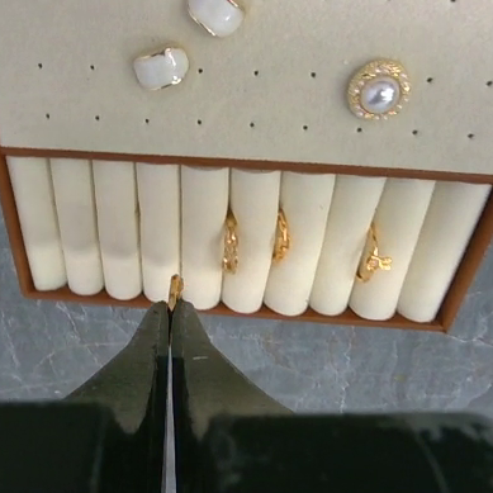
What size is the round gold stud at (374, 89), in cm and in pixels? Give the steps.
True size: about 1.5 cm
Edge pixels: (347, 89), (409, 89)
Size in pixels = 409 - 347 = 62 px
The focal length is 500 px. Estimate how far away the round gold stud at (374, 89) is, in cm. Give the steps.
Depth = focal length * true size / size in pixels = 500 * 1.5 / 62 = 12.1 cm
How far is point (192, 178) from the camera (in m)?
0.15
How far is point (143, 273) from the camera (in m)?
0.18
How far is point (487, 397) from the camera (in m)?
0.23
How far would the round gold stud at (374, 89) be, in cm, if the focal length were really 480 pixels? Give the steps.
Depth = focal length * true size / size in pixels = 480 * 1.5 / 62 = 11.6 cm
